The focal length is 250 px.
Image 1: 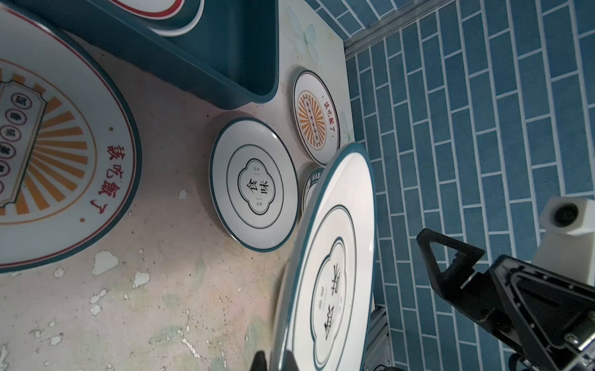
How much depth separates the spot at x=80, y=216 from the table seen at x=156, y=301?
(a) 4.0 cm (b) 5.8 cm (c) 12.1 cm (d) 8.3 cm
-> a
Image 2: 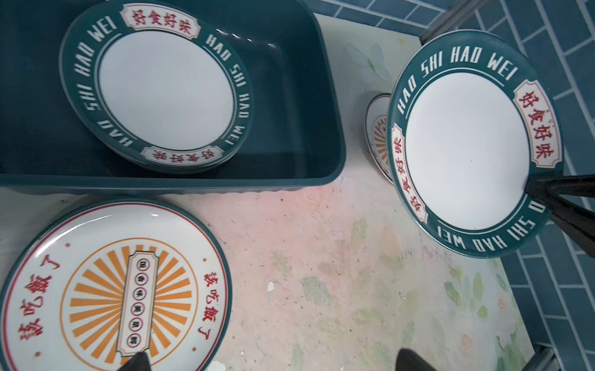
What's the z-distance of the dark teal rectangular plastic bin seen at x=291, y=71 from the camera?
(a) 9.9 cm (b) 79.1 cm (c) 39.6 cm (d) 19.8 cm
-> c
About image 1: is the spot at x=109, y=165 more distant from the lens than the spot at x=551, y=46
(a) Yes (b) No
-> b
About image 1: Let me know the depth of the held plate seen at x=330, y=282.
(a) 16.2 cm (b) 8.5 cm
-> a
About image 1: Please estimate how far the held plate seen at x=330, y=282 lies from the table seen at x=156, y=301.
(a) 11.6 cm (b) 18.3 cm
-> b
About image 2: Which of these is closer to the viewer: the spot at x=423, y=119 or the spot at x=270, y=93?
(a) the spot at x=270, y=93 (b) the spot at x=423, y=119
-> b
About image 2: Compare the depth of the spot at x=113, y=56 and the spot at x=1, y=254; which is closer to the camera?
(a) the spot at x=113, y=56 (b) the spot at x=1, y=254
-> b
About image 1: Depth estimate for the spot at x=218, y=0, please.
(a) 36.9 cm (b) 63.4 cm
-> a
